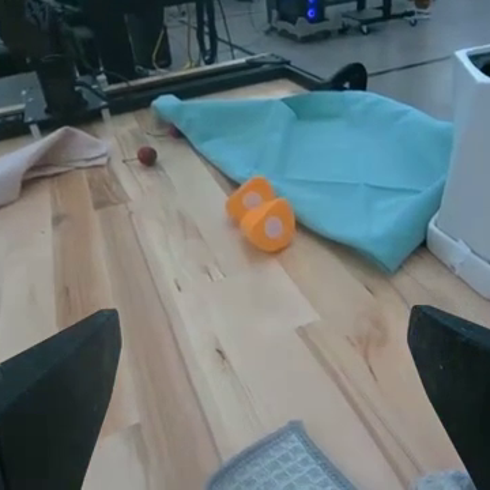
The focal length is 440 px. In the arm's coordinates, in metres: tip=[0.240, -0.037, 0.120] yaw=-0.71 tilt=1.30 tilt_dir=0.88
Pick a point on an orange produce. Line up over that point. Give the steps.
Orange produce: pixel (262, 217)
Where the gripper would land: below the picture
Offset right in the picture ≈ 0.012 m
Offset up in the picture ≈ 0.225 m
Picture right, in the arm's axes = (cos(yaw), sin(yaw)) = (cos(-0.71), sin(-0.71)) = (0.758, -0.652)
Picture up, in the arm's axes = (-sin(yaw), cos(yaw)) = (0.652, 0.758)
Move = offset right × picture right + offset up × picture up = 0.012 × (0.758, -0.652) + 0.225 × (0.652, 0.758) = (0.156, 0.163) m
New position = tip + move = (0.240, -0.037) + (0.156, 0.163) = (0.396, 0.126) m
Length of the move = √(0.156² + 0.163²) = 0.226 m
Lined up before the move (within 0.02 m)? 0.226 ≥ 0.02, so no
